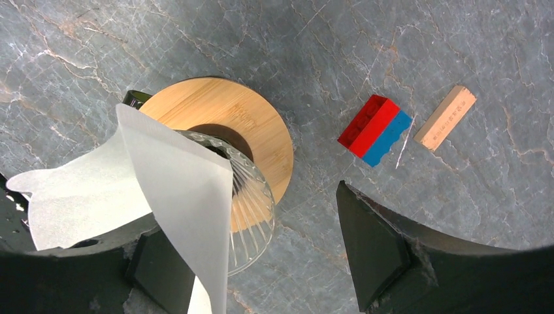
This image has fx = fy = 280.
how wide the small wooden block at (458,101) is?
I'd put it at 1.1 inches.
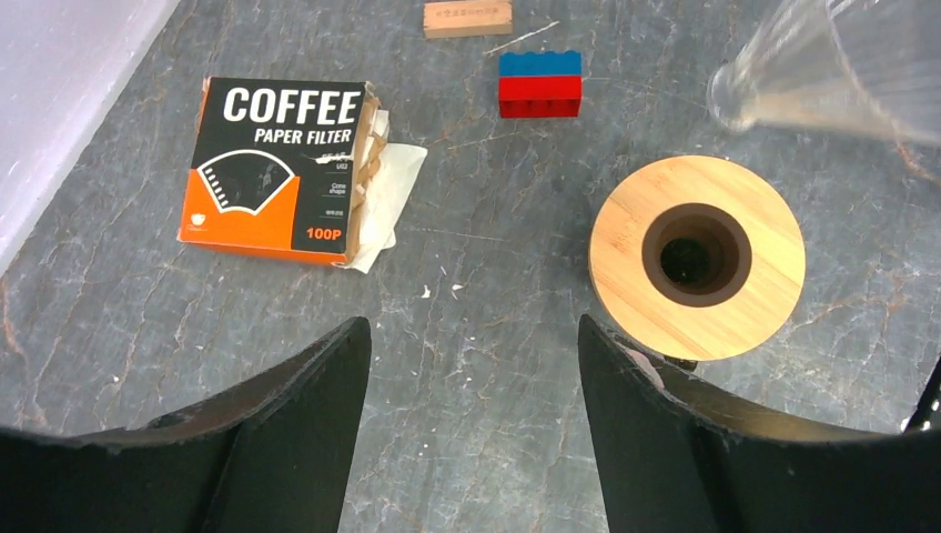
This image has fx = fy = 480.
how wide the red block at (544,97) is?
I'd put it at 1.3 inches.
